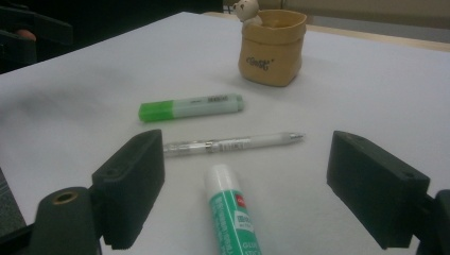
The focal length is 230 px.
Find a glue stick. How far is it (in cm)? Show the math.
Location: (235, 231)
Edges: (212, 215), (246, 208)
Span in pixels = sqrt((246 - 212)**2 + (215 - 208)**2) = 35 px
True span ~ 2.2 cm
Depth = focal length * true span / span in pixels = 230 * 2.2 / 35 = 14.5 cm
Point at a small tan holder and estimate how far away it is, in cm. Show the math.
Location: (272, 39)
Edges: (242, 43), (300, 50)
Span in pixels = sqrt((300 - 242)**2 + (50 - 43)**2) = 58 px
True span ~ 7.3 cm
Depth = focal length * true span / span in pixels = 230 * 7.3 / 58 = 28.9 cm
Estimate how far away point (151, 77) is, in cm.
36.3
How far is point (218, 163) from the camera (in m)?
0.22
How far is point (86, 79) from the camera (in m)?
0.38
